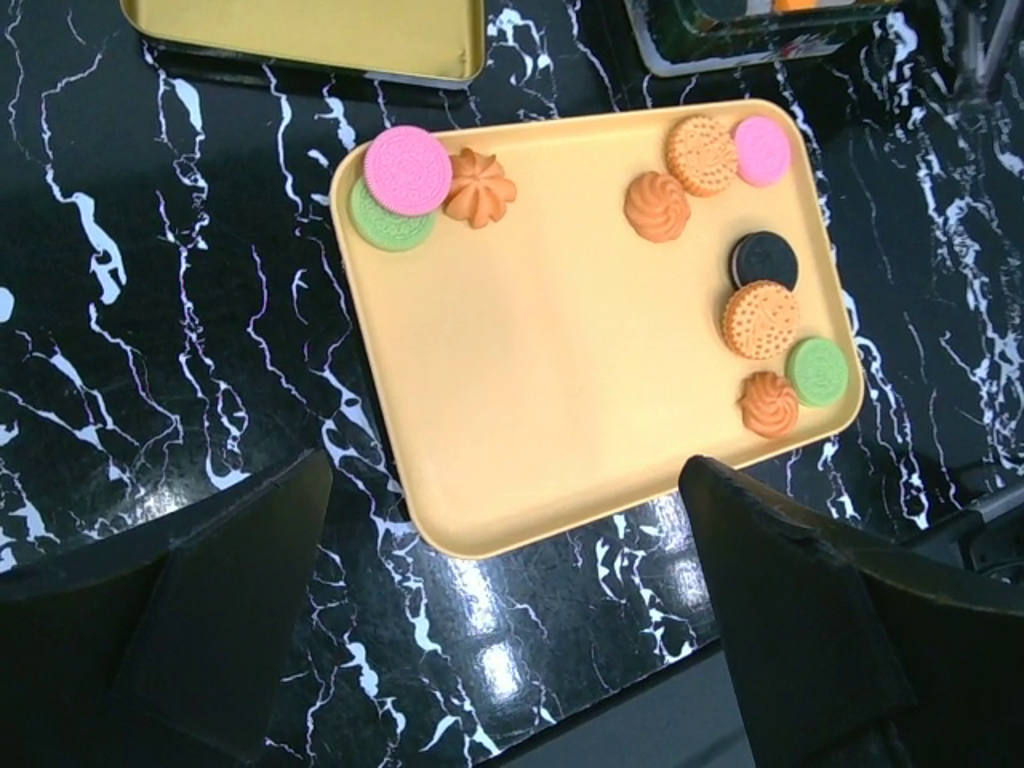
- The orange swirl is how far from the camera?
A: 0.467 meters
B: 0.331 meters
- B
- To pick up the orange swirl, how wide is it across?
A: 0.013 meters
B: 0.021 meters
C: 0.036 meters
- C
